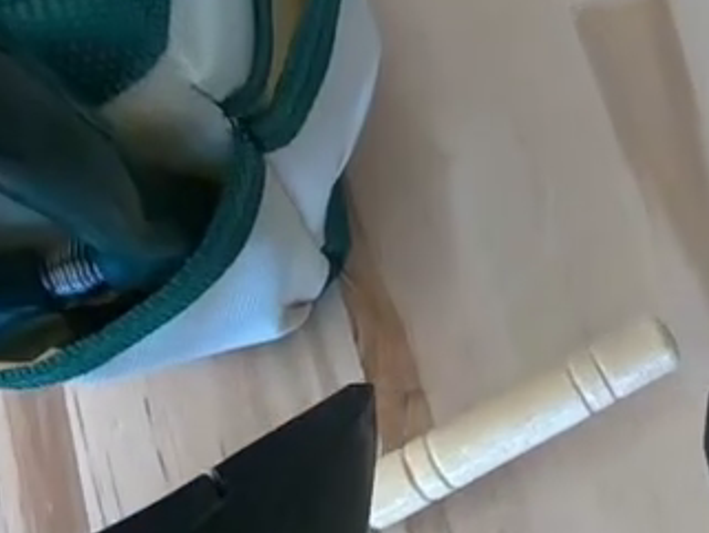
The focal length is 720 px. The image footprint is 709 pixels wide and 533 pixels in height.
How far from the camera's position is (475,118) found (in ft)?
0.758

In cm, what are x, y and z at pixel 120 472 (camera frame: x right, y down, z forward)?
(-6.9, 6.2, 22.5)

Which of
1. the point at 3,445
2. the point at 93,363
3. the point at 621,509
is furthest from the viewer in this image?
the point at 3,445

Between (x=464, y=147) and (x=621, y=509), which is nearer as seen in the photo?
(x=621, y=509)

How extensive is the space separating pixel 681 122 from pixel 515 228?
0.064 m

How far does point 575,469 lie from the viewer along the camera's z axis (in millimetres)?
198

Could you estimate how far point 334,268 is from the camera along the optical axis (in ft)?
0.736

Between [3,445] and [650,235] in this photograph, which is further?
[3,445]

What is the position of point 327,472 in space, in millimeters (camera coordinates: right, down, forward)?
(-3, 23, 81)

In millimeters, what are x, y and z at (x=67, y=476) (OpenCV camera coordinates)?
(-85, 63, 228)

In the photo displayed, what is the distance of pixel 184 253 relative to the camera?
12.3 centimetres

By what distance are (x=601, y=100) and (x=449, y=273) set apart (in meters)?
0.075

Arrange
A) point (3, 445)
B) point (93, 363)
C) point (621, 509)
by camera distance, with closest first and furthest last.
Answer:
point (93, 363) < point (621, 509) < point (3, 445)

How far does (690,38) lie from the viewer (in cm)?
22.4

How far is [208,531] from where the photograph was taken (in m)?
0.066

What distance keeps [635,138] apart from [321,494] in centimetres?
18.0

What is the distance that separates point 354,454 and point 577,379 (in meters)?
0.108

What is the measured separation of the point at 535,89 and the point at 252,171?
13.9cm

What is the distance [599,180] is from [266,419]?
126 mm

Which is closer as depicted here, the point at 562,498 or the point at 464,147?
the point at 562,498

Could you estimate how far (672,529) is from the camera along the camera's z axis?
18.9 centimetres

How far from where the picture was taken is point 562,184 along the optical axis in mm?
220

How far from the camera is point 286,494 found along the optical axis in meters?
0.072
